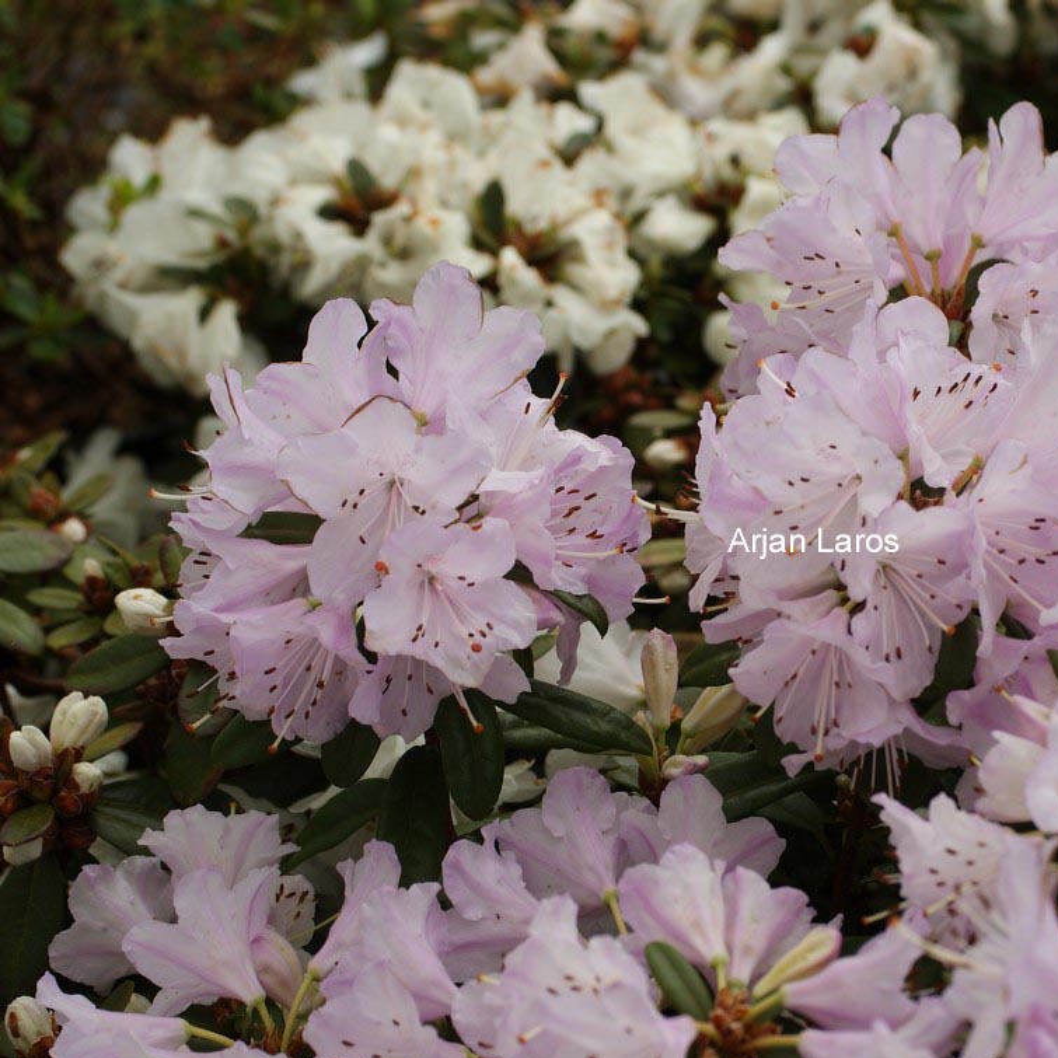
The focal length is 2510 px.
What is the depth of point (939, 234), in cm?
61.8
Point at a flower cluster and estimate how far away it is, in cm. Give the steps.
Pixel: (395, 520)
Edge pixels: (220, 673), (543, 344)
Size in pixels = sqrt((543 - 220)^2 + (673 - 344)^2) = 461 px
Real size: about 10.3 cm
Distance = focal length * real size / size in pixels = 2510 * 10.3 / 461 = 56.1 cm
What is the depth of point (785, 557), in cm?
53.7
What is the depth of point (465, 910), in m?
0.546
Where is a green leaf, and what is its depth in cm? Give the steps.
Pixel: (580, 719)
Edge pixels: (503, 705), (649, 746)
Size in pixels = sqrt((649 - 503)^2 + (746 - 705)^2) = 152 px
Real size: about 3.6 cm
Distance = focal length * real size / size in pixels = 2510 * 3.6 / 152 = 59.4 cm
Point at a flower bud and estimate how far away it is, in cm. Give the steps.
Pixel: (660, 677)
Edge pixels: (659, 628), (660, 729)
Size in pixels = sqrt((660 - 659)^2 + (729 - 628)^2) = 101 px
Real size: about 2.5 cm
Distance = focal length * real size / size in pixels = 2510 * 2.5 / 101 = 62.1 cm
